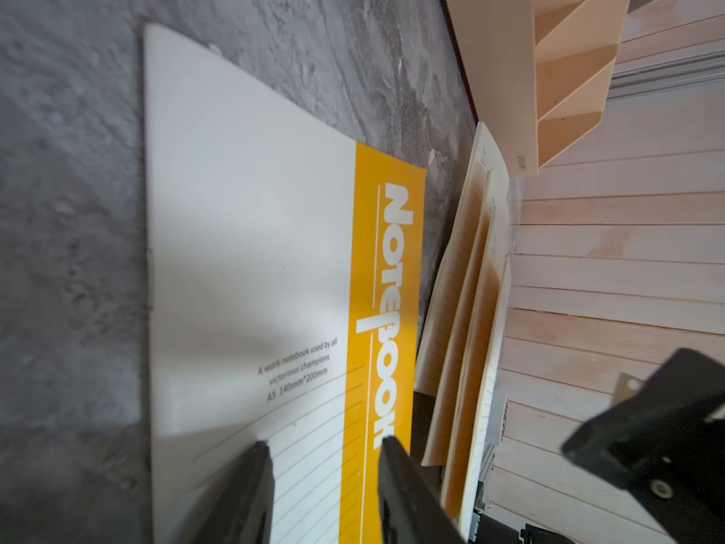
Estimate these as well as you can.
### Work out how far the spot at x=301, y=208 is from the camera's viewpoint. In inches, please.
Estimated at 3.9 in.

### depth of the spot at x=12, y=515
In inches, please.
Approximately 1.7 in.

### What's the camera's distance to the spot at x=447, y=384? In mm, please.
Somewhere near 207 mm.

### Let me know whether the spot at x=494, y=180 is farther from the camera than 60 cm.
No

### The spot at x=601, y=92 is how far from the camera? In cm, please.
Approximately 31.3 cm.

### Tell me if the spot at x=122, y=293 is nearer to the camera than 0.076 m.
Yes

